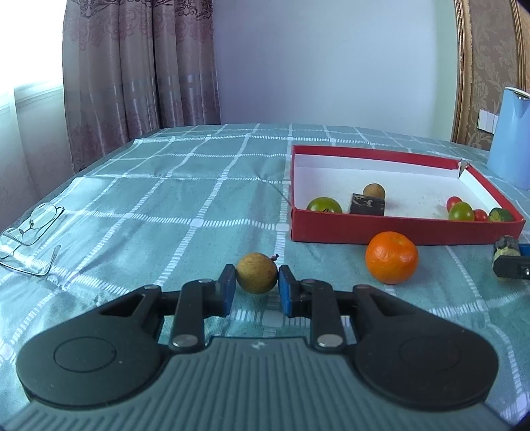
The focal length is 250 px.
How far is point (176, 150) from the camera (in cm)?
46.2
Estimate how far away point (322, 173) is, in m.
0.341
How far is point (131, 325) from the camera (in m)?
0.063
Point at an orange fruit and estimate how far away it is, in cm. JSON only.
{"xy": [391, 258], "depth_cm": 15.8}
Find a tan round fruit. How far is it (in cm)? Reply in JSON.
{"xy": [256, 271], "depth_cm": 14.4}
